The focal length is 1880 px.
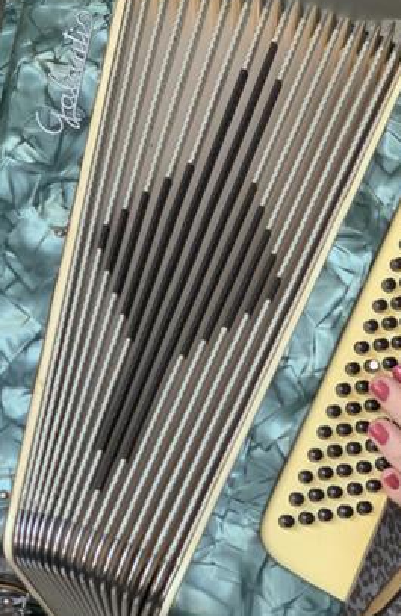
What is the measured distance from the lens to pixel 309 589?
4.86ft

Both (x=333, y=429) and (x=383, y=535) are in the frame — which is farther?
(x=383, y=535)

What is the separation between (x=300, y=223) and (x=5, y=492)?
0.32 m

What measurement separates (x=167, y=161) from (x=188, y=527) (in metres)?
0.30

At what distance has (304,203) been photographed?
1.54 metres

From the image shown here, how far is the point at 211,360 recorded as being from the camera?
1.53 m

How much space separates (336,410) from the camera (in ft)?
4.94

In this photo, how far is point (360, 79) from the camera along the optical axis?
1.54 m

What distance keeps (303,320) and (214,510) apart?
0.17m

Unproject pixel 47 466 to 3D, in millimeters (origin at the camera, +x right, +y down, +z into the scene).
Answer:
(-122, 126, 1510)

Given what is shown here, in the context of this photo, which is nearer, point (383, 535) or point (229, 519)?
point (229, 519)

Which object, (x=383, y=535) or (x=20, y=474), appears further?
(x=383, y=535)

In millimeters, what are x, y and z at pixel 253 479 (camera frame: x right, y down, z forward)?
(41, 134, 1499)

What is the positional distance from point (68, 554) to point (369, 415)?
0.26 metres

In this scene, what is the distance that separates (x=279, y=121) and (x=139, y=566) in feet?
1.24

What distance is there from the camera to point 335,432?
4.94 ft

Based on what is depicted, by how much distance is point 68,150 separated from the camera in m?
1.57

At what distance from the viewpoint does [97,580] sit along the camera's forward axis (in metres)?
1.50

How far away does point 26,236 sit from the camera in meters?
1.56

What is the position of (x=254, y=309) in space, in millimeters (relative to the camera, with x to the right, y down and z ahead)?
(44, 1, 1532)

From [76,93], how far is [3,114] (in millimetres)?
66
